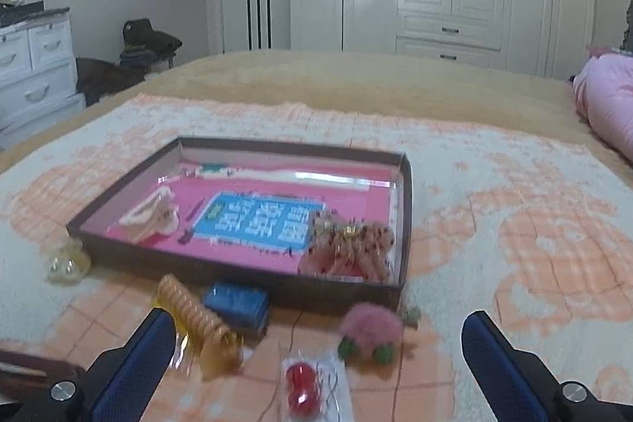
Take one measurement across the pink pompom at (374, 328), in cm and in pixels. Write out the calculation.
Actual size ≈ 3.0 cm
Opposite edges: (358, 346), (391, 311)
Apparent size = √((391 − 358)² + (346 − 311)²) = 48 px
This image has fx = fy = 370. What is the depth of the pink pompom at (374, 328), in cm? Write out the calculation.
Depth = focal length × actual size / apparent size = 370 × 3.0 / 48 = 23.1 cm
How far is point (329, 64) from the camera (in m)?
1.233
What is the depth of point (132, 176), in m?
0.382
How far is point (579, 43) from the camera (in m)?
2.023
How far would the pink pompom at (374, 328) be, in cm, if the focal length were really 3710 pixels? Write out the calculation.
Depth = focal length × actual size / apparent size = 3710 × 3.0 / 48 = 231.9 cm
